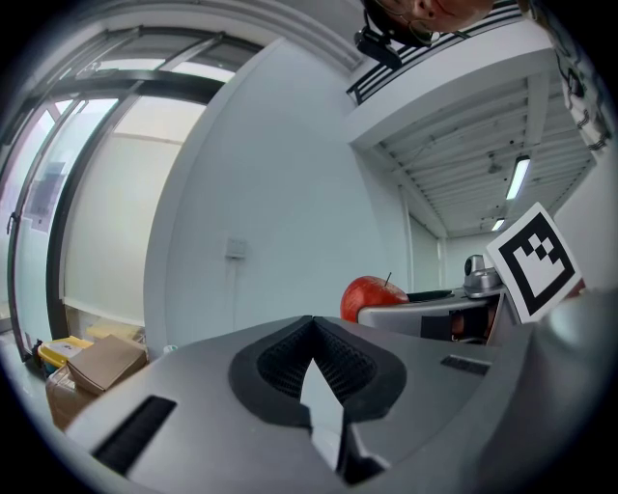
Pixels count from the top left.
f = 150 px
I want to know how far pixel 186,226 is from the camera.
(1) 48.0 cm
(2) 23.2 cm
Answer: 1
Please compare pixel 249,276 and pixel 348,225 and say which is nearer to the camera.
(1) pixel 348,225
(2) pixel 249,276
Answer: 2
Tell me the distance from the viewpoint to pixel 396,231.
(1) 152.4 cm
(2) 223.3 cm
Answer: 1
